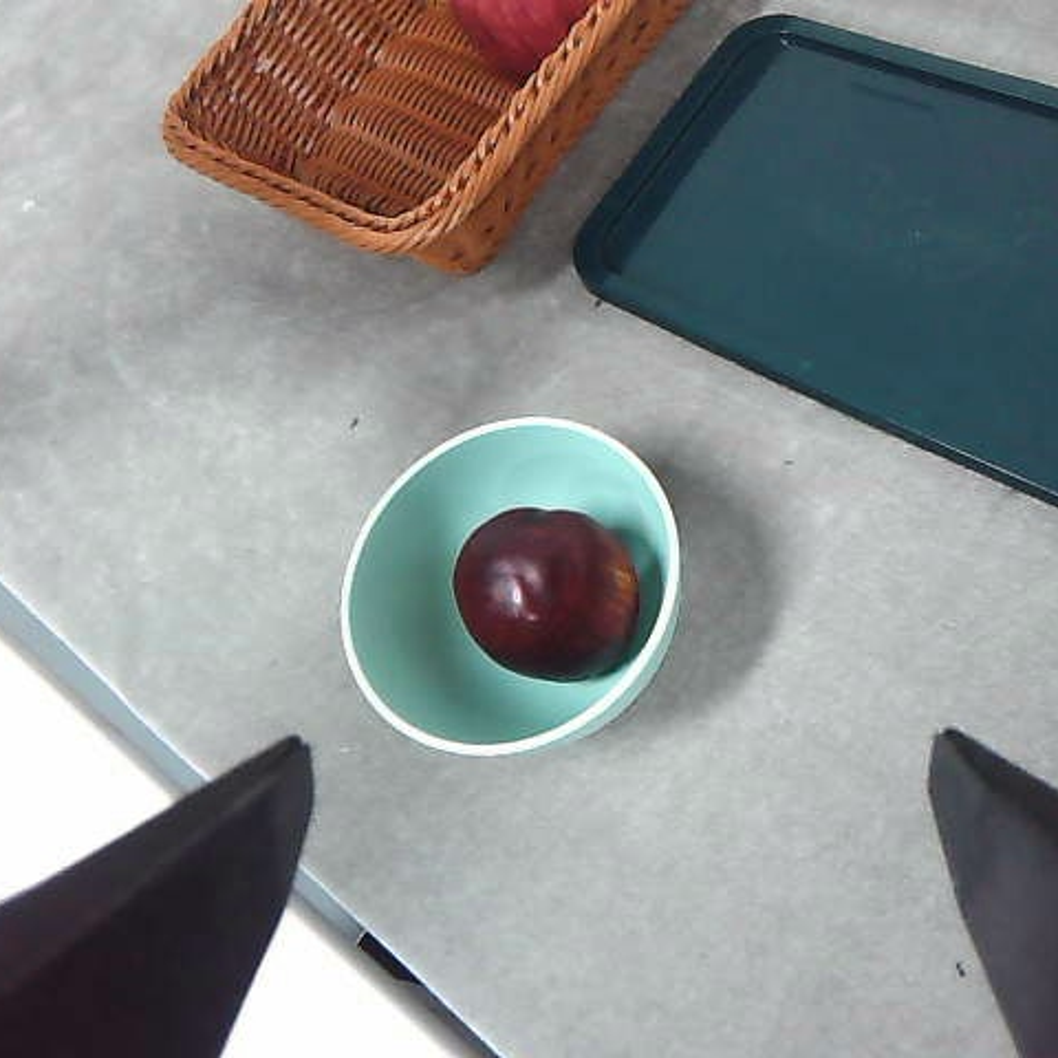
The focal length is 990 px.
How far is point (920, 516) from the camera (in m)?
0.36
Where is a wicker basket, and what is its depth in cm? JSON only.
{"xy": [373, 135], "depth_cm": 50.7}
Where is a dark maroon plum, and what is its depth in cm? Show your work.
Location: (547, 591)
Edge pixels: (455, 594), (638, 594)
Size in pixels = 638 - 455 = 183 px
Physical size ≈ 6.3 cm
Depth = focal length * physical size / size in pixels = 990 * 6.3 / 183 = 34.1 cm
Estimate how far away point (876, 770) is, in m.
0.33
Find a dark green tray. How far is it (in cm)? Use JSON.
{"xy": [957, 252], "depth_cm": 39.1}
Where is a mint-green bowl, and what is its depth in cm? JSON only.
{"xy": [395, 640], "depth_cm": 34.9}
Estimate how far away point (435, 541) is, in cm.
37.6
